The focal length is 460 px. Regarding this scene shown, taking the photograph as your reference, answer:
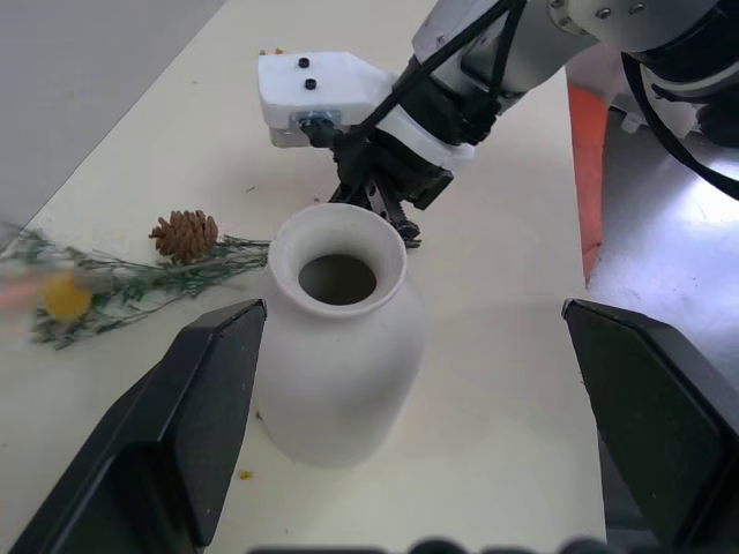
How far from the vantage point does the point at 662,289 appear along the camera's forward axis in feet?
4.136

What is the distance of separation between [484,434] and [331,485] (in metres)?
0.091

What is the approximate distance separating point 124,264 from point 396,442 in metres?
0.215

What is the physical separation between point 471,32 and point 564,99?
32.5 cm

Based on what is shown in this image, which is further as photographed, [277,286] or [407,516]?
[407,516]

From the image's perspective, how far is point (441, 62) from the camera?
20.0 centimetres

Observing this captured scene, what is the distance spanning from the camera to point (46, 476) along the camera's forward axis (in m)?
0.235

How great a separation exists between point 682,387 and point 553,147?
0.396 m

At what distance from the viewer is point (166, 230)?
0.311 m

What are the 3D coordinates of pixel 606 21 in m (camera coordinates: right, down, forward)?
(0.094, -0.102, 0.178)

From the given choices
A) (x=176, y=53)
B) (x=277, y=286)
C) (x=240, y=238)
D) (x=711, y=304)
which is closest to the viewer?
(x=277, y=286)

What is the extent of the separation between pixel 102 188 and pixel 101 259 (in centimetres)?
6.8

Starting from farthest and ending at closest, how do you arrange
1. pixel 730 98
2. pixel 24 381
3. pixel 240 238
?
pixel 240 238 > pixel 24 381 > pixel 730 98

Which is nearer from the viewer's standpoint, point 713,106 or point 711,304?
point 713,106

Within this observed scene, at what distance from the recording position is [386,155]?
0.236 m

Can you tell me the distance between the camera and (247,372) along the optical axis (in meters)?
0.092

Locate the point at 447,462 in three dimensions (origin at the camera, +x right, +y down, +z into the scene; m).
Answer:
(0.043, 0.102, 0.252)

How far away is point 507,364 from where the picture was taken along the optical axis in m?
0.287

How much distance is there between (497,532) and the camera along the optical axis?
234 millimetres

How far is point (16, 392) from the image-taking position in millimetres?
257

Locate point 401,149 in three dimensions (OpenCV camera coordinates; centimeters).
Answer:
(1.6, -6.6, 23.2)

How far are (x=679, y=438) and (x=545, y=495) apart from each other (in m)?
0.210

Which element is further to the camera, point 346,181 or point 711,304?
point 711,304
